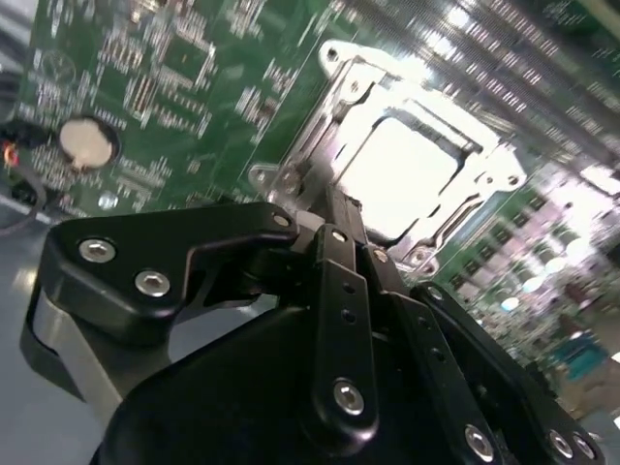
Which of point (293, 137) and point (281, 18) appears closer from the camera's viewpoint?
point (281, 18)

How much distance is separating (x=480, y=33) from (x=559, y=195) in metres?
0.08

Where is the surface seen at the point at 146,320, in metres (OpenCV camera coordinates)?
(-0.028, 0.015, 0.066)

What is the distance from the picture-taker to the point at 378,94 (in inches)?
5.69

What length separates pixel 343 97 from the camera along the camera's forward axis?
0.15m

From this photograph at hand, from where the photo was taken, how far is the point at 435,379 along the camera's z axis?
0.07m

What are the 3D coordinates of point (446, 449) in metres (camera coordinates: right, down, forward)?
(0.023, 0.036, 0.063)

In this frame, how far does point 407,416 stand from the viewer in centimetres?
7.3

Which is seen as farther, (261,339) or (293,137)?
(293,137)

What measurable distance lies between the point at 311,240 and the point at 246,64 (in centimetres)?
7.5

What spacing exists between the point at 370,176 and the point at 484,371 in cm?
8.7

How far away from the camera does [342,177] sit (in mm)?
160

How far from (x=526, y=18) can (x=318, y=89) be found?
0.08 metres

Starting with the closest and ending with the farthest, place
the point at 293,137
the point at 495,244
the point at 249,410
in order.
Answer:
the point at 249,410 → the point at 293,137 → the point at 495,244

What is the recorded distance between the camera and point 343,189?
162mm

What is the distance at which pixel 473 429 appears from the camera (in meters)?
0.07

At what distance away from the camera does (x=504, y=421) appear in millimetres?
87

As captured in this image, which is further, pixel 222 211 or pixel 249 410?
pixel 222 211

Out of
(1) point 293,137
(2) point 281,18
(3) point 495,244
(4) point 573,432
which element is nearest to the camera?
(4) point 573,432

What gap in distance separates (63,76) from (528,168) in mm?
194

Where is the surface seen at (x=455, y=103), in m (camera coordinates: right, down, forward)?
(0.058, -0.050, 0.150)

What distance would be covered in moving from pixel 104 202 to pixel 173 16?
8.6 cm

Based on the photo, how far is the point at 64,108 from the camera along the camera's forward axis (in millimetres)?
153
